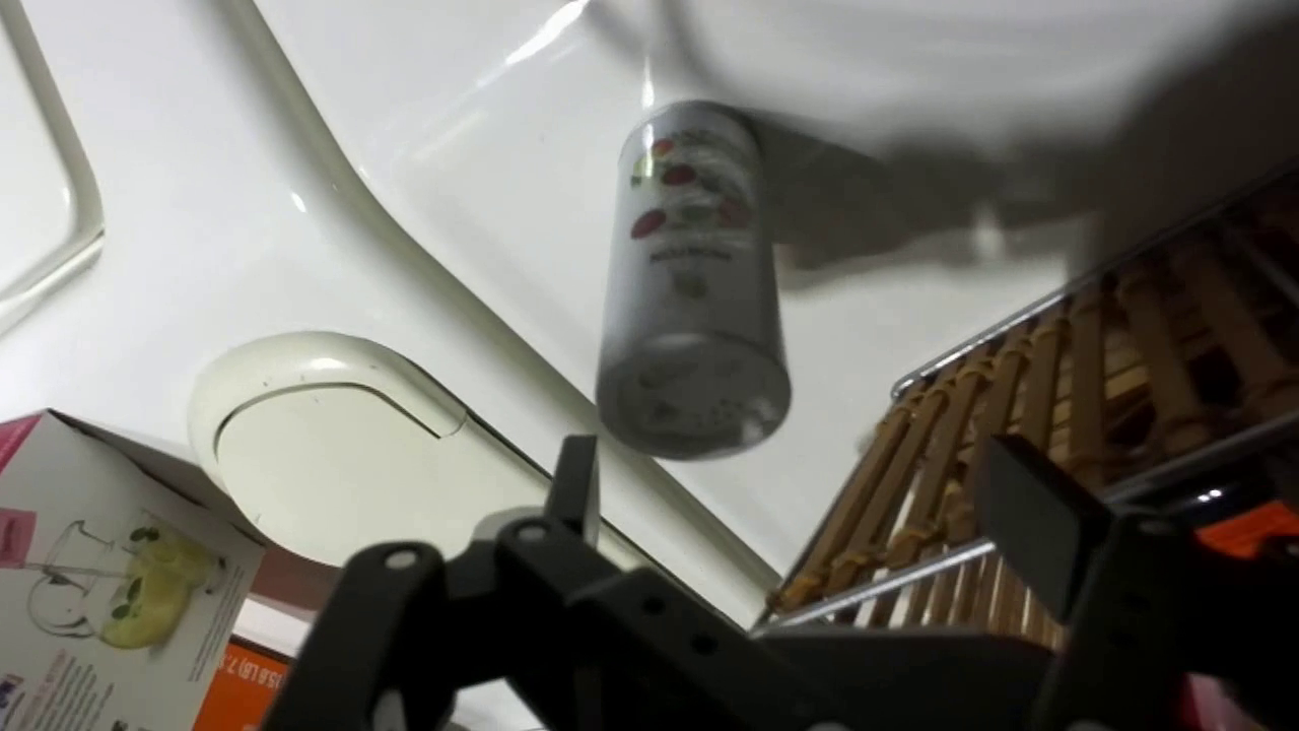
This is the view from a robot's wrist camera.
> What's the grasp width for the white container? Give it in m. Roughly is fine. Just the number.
0.04
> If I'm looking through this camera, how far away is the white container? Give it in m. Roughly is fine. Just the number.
0.15
